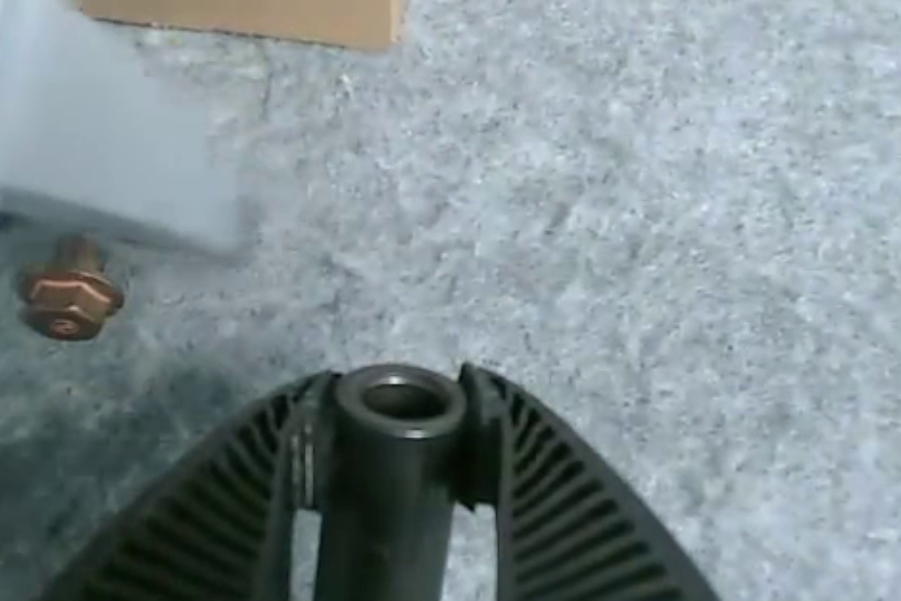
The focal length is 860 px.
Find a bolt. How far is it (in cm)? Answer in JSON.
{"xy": [68, 296], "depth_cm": 17.8}
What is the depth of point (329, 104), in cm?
22.4
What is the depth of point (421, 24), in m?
0.240
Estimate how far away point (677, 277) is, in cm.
20.1
